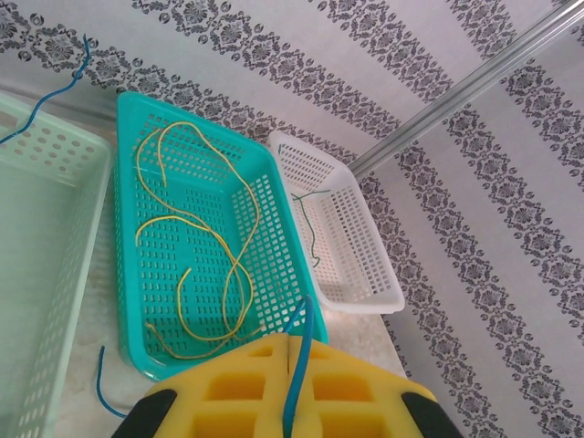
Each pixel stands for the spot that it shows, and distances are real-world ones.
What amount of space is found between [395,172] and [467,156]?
17.0cm

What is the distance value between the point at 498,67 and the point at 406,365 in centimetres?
67.8

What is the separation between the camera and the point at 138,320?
1.011ft

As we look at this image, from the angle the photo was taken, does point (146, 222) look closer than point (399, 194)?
Yes

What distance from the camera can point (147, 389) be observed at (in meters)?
0.386

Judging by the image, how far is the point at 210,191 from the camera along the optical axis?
1.998 feet

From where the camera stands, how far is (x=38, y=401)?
0.273 meters

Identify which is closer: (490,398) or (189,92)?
(189,92)

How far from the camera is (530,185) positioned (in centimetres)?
69.7

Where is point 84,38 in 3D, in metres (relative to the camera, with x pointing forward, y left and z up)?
(0.448, 0.254, 0.231)

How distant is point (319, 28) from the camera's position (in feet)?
1.805

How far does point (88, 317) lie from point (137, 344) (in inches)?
4.76

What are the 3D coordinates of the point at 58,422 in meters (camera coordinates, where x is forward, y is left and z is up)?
(0.319, 0.204, -0.181)

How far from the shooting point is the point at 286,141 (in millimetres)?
689

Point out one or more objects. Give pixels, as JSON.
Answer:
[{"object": "green cable", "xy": [308, 228]}, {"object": "yellow cables", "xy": [178, 217]}]

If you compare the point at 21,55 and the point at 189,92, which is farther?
the point at 189,92

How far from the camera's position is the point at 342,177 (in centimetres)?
81.2

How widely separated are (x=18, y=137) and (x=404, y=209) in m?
0.757
